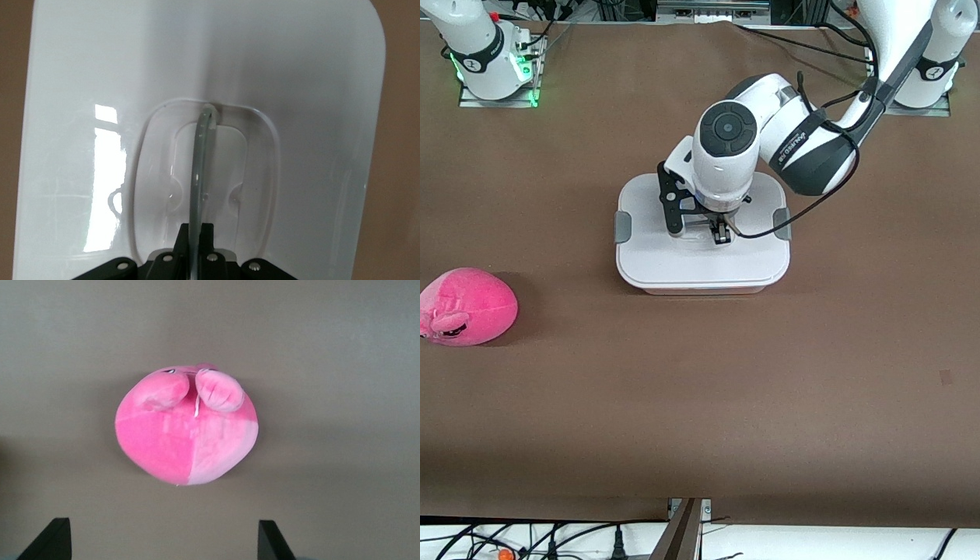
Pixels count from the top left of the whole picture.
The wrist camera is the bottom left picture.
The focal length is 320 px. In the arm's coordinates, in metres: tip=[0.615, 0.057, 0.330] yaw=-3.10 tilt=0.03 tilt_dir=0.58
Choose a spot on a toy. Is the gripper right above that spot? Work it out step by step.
Toy: pixel (187, 429)
Going straight down, the gripper lands at: (182, 441)
Error right in the picture: about 0.007 m
Error up in the picture: about 0.015 m
Picture right, in the arm's axes = (cos(yaw), sin(yaw)) = (cos(-3.10), sin(-3.10)) = (-0.999, -0.042)
Picture up, in the arm's axes = (-sin(yaw), cos(yaw)) = (0.042, -0.999)
Move = error right * picture right + error up * picture up = 0.007 * (-0.999, -0.042) + 0.015 * (0.042, -0.999) = (-0.006, -0.015) m
Target = tip + move = (0.615, 0.057) + (-0.006, -0.015) = (0.609, 0.042) m
Length of the move = sqrt((-0.006)^2 + (-0.015)^2) = 0.016 m
Lined up (within 0.02 m)? 0.016 < 0.02, so yes
